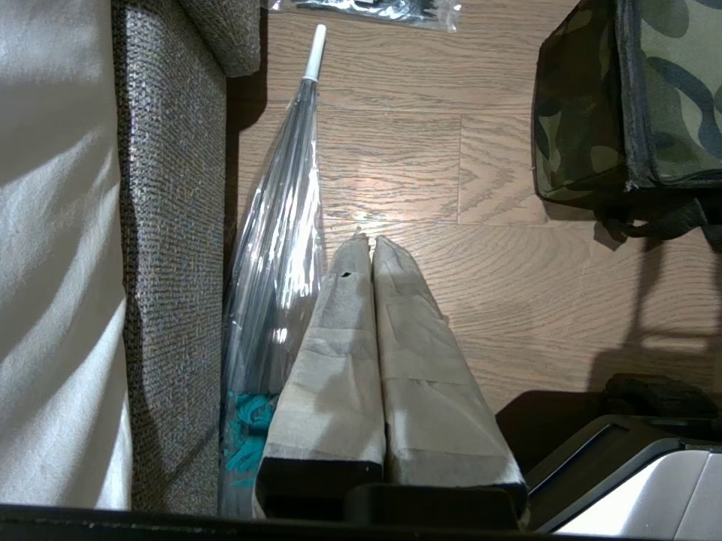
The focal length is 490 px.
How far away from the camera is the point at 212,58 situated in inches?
15.86

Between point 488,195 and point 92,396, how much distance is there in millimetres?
498

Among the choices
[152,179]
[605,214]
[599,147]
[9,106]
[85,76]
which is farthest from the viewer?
[605,214]

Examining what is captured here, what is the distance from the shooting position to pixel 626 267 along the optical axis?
0.607 meters

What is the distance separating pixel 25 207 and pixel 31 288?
0.098 ft

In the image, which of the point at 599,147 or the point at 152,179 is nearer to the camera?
the point at 152,179

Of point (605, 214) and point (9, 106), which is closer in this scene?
point (9, 106)

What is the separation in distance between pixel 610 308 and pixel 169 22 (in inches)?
21.95

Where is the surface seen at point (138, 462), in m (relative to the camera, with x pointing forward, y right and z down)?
(0.267, -0.128, 0.110)

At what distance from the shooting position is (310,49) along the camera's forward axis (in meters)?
0.591

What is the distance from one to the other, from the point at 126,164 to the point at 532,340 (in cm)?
49.9

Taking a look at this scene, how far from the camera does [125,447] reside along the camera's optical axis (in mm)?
240

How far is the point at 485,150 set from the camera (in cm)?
60.1

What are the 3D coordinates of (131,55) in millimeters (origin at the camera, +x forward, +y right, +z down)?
(262, -129, -120)

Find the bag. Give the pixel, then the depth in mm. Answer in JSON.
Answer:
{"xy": [691, 97], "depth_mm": 437}

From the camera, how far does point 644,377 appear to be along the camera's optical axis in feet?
1.977

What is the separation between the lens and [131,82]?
263 millimetres

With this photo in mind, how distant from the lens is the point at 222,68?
1.421 feet
